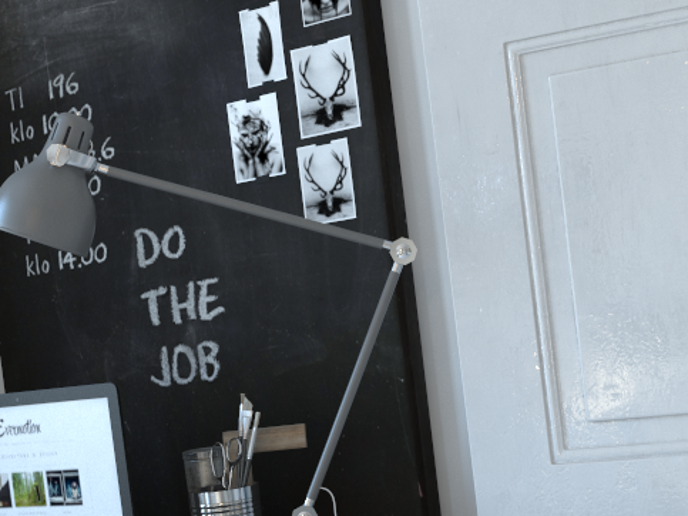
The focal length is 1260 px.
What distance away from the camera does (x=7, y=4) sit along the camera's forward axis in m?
2.53

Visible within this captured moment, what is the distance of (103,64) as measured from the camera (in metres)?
2.40

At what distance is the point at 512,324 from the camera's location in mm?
1813

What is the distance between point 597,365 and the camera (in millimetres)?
1759

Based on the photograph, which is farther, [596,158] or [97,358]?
[97,358]

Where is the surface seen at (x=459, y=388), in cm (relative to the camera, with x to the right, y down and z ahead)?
(19, 21, 205)

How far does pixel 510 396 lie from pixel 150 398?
81cm

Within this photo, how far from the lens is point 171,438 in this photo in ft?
7.64

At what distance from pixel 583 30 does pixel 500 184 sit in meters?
0.24

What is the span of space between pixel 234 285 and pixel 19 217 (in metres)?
0.50

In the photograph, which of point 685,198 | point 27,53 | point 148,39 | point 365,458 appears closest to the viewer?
point 685,198

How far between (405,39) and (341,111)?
0.52ft

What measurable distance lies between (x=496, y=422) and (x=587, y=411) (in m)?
0.14

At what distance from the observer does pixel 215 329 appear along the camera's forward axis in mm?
2262

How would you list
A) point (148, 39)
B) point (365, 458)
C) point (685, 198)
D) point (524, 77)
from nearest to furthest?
point (685, 198), point (524, 77), point (365, 458), point (148, 39)

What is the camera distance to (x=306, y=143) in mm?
2143

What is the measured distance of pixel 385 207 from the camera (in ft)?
6.76

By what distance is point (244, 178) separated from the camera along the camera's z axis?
2218 mm

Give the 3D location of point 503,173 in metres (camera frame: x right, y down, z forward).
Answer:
(0.23, -0.12, 1.82)

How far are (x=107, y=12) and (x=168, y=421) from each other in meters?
0.75

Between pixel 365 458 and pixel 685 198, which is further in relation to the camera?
pixel 365 458

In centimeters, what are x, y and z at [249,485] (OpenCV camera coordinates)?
(-15, 36, 202)
